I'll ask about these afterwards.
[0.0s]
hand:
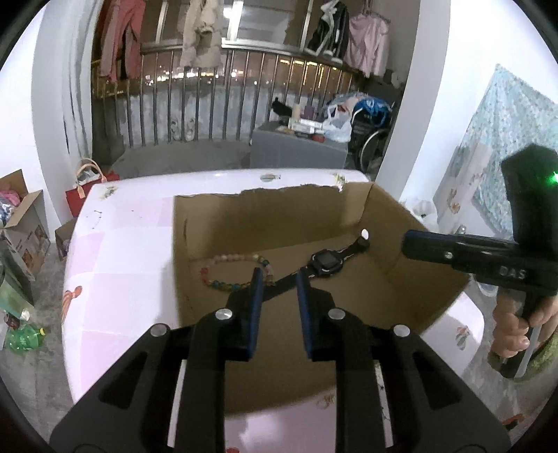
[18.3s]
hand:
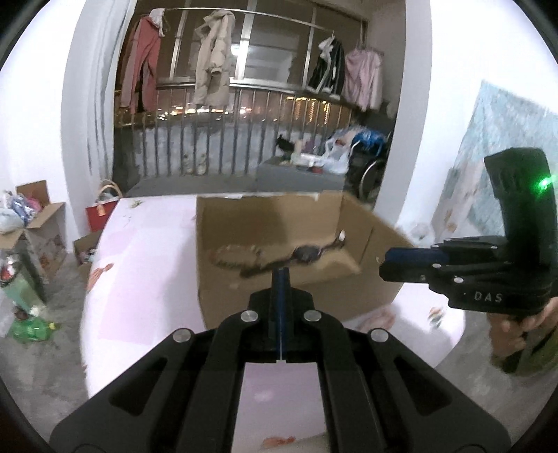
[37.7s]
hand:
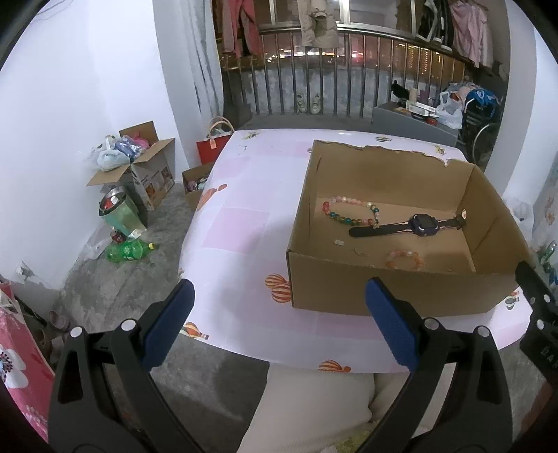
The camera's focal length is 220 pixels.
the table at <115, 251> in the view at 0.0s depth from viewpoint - 27.4 centimeters
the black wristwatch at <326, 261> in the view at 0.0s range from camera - 30.7 centimeters
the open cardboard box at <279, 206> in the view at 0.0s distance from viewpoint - 28.2 centimeters
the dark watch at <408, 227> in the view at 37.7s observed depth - 30.6 centimeters
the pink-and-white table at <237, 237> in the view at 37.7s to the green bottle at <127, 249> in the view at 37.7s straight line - 85.8 centimeters
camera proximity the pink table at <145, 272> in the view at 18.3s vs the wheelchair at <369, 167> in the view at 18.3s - the pink table
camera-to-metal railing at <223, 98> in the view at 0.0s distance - 183.7 centimeters
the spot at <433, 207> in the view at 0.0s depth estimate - 123.8 centimeters
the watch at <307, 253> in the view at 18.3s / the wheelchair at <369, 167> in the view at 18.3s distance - 159.0 centimeters
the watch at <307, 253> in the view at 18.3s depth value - 39.8 centimeters
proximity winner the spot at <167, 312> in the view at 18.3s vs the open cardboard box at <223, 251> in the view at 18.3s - the spot at <167, 312> in the view at 18.3s
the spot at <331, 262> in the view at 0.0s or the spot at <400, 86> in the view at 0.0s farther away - the spot at <400, 86> in the view at 0.0s
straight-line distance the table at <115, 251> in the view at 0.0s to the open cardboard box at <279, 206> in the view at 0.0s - 27.9 centimeters
